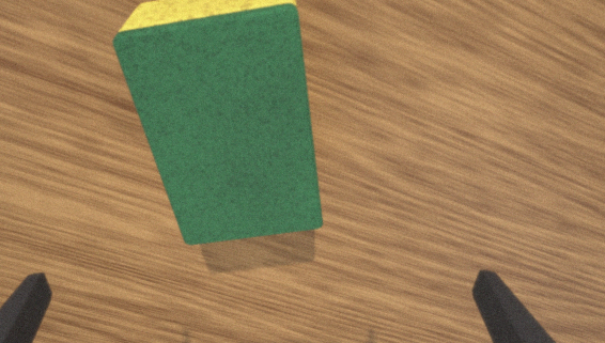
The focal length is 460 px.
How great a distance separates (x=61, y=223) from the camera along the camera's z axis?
221 mm

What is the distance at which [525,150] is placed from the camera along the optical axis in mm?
217

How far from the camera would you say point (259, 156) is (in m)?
0.164

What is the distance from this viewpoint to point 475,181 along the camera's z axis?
22.5 centimetres

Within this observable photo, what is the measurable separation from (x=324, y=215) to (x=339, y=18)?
9.5 cm

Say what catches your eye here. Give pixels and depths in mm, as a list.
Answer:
- sponge [226, 109]: 152 mm

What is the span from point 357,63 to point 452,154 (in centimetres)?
6.4

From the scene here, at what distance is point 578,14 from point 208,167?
0.149 metres

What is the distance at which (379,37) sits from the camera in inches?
7.17

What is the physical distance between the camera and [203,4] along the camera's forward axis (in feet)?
0.496

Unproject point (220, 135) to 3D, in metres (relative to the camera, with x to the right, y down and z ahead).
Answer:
(-0.028, -0.012, 0.157)

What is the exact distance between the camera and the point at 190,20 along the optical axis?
13.8 centimetres

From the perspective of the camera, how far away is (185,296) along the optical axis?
0.843 feet

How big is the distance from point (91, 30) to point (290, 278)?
0.157 m

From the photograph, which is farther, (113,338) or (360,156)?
(113,338)

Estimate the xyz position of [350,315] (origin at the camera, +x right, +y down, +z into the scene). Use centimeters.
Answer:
(2.8, 8.6, 27.6)
